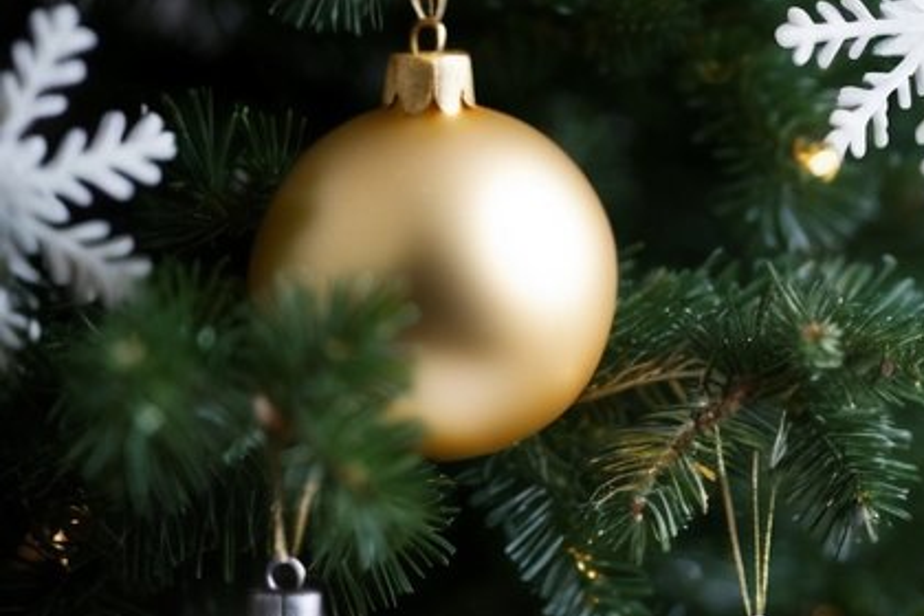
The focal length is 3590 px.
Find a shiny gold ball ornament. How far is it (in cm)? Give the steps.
Location: (456, 251)
Edge pixels: (366, 113), (562, 412)
Apparent size = √((562 - 366)² + (412 - 113)²) = 358 px
Actual size ≈ 6.7 cm
Distance = focal length · actual size / apparent size = 3590 · 6.7 / 358 = 67.2 cm
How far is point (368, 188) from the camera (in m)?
0.67
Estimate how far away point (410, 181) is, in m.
0.67
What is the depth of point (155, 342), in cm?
60.6
